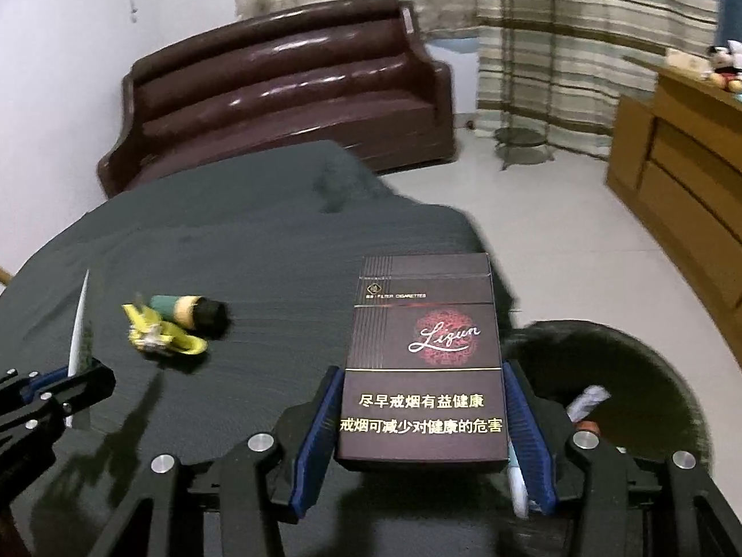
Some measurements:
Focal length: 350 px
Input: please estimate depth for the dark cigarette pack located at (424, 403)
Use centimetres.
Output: ~10.1 centimetres
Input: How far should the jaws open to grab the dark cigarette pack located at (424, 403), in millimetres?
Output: ~50 millimetres
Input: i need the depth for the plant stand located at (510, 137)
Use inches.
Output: ~65.6 inches
